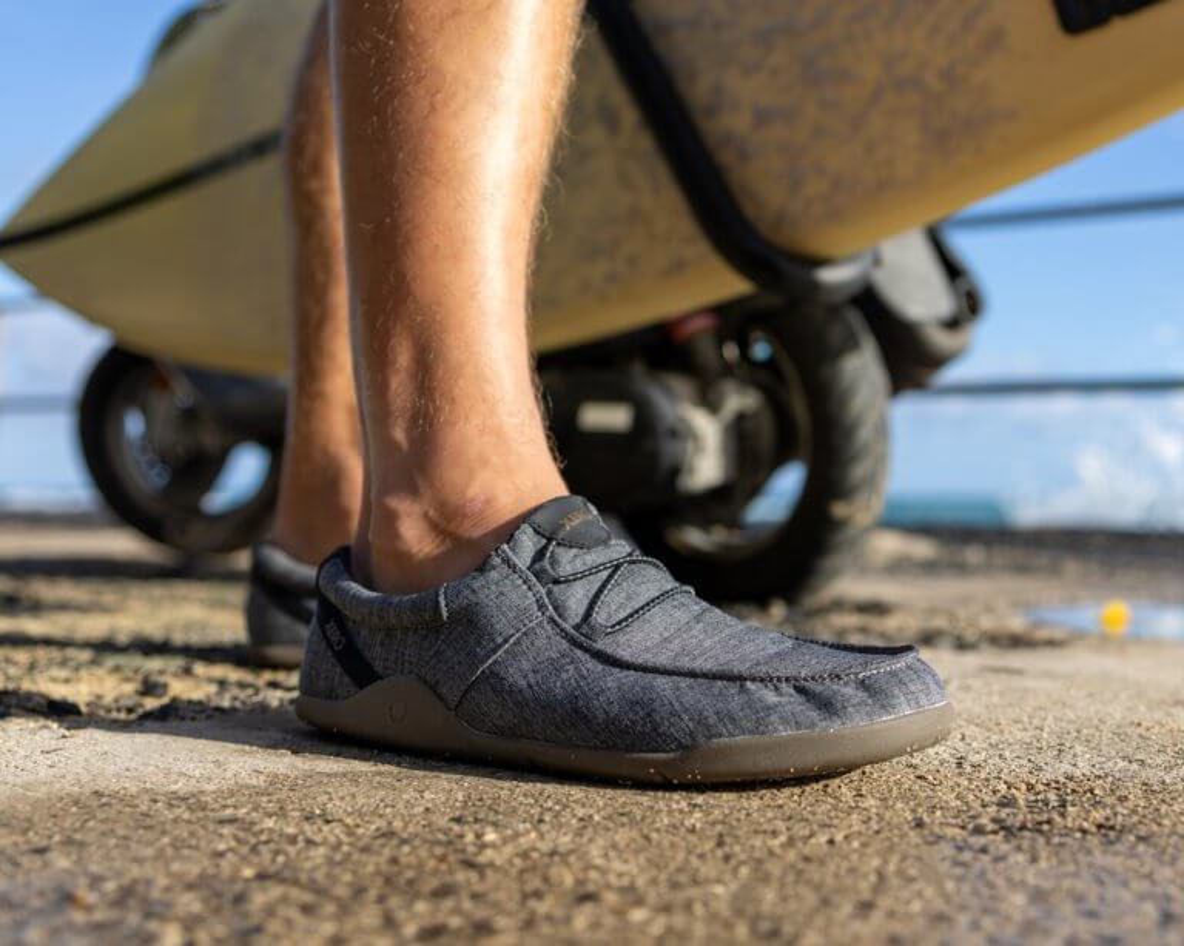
> Report the depth value at the gray canvas shoe at 602,672. Answer in a sentence.
The camera is separated from the gray canvas shoe at 602,672 by 932 millimetres.
> Give me the difference in range between the spot at pixel 293,543 and the shoe sole at 699,764, the first being farther. Answer in a sentence.
The distance from the camera to the spot at pixel 293,543 exceeds that to the shoe sole at 699,764 by 388 millimetres.
> I'd like the distance from the camera to the spot at pixel 623,727. Answer in a sentence.
The camera is separated from the spot at pixel 623,727 by 918 millimetres.
> Find the depth of the spot at pixel 341,583. Answer in a sentence.
Seen from the camera, the spot at pixel 341,583 lies at a depth of 1023 millimetres.
> The spot at pixel 369,646: less than 2500 millimetres from camera? True or false?
True
